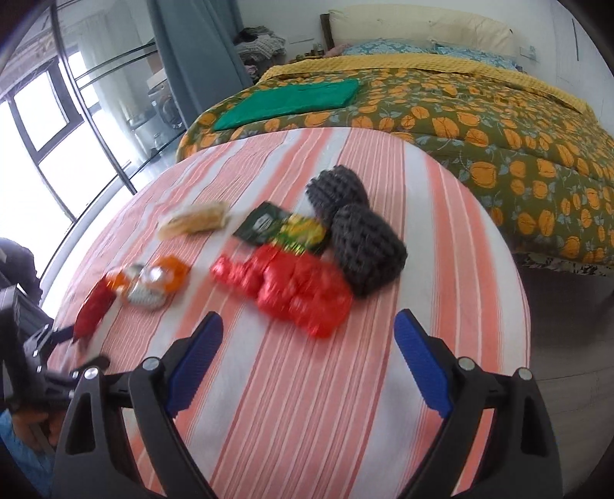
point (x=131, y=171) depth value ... 222.6 cm
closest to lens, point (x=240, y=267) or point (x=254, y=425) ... Point (x=254, y=425)
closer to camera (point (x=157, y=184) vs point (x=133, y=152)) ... Point (x=157, y=184)
